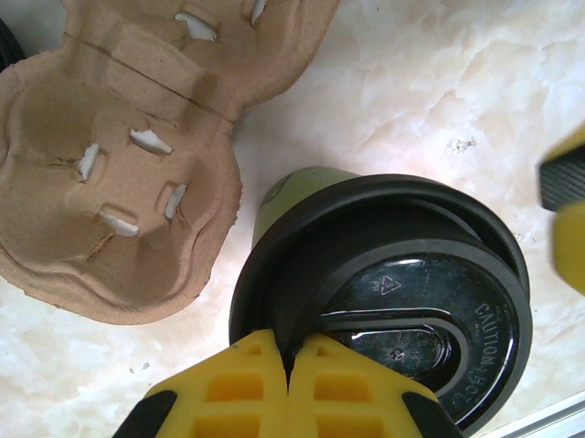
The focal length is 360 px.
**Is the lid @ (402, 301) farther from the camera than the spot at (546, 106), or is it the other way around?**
The spot at (546, 106)

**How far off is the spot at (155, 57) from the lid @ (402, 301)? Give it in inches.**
Around 4.9 inches

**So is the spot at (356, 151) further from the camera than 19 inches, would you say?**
No

